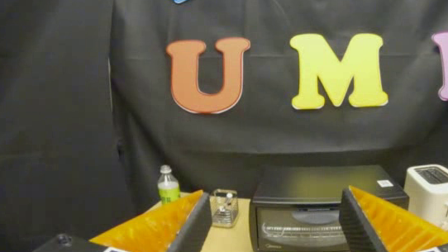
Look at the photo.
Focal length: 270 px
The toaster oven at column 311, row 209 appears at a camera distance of 49cm.
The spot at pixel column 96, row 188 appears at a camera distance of 88cm.
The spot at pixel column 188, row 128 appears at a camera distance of 95cm.
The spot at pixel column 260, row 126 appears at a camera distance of 90cm.
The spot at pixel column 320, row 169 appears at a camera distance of 67cm.
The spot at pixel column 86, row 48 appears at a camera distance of 82cm.
